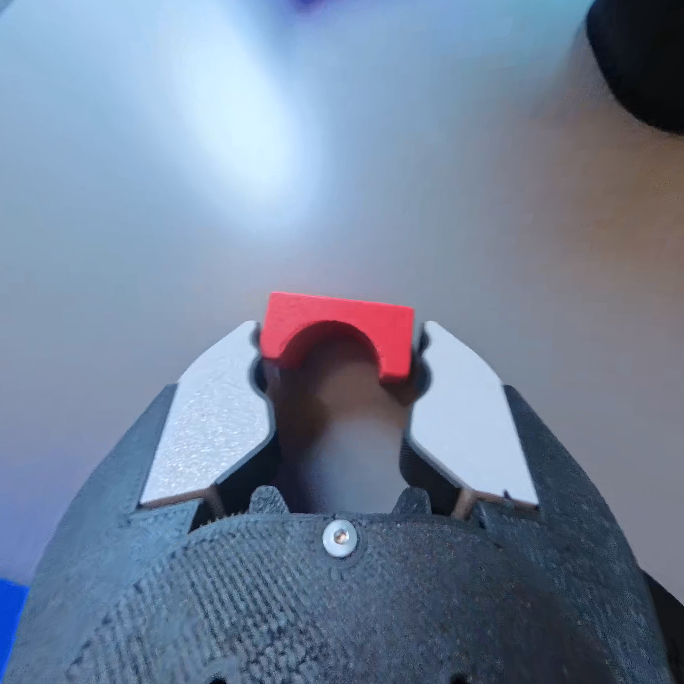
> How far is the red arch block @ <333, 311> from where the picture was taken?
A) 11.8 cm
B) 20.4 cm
A) 11.8 cm
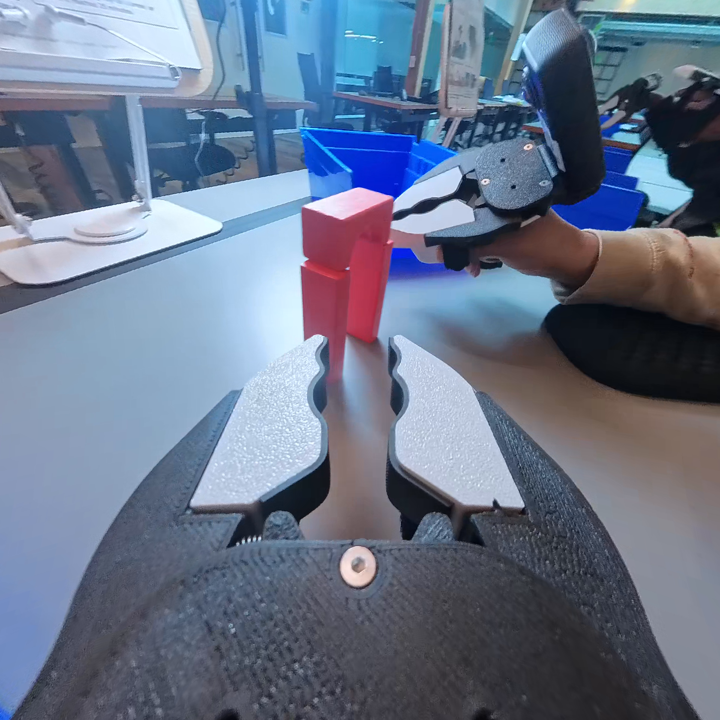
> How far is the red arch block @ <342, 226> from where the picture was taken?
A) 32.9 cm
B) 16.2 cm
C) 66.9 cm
B) 16.2 cm
